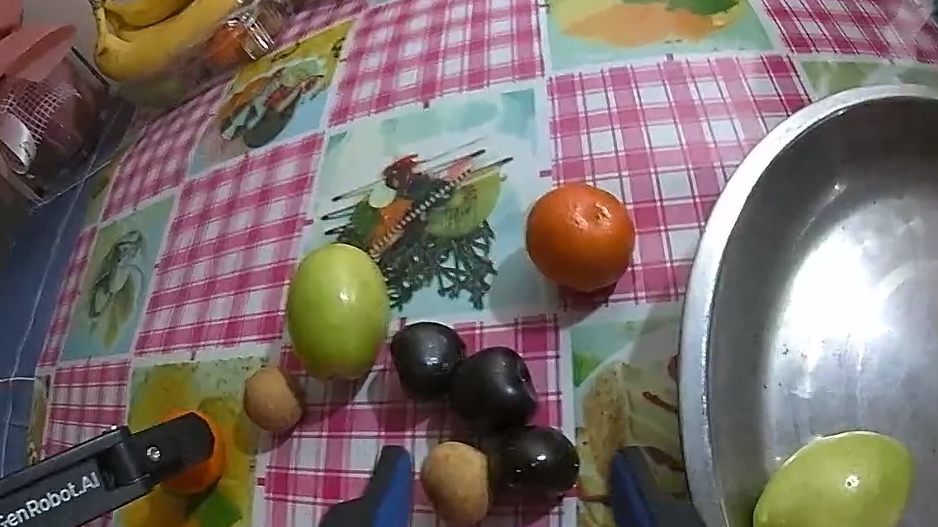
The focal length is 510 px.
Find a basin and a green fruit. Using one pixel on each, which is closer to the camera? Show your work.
Basin: pixel (922, 299), depth ≈ 14.0 cm
Green fruit: pixel (337, 312), depth ≈ 16.4 cm
Depths: 14.0 < 16.4
Closer: basin
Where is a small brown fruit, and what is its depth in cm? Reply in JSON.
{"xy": [456, 482], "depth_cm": 14.4}
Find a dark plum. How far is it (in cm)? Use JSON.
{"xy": [539, 460], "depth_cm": 13.9}
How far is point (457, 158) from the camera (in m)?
0.218
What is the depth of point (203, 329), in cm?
22.6
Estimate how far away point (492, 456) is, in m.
0.149
